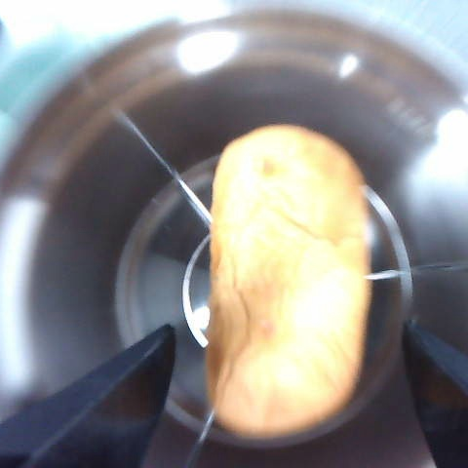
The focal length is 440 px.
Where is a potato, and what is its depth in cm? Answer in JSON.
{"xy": [291, 297], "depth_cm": 12.0}
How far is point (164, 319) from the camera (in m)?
0.179
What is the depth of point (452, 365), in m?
0.095
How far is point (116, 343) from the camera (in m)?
0.163
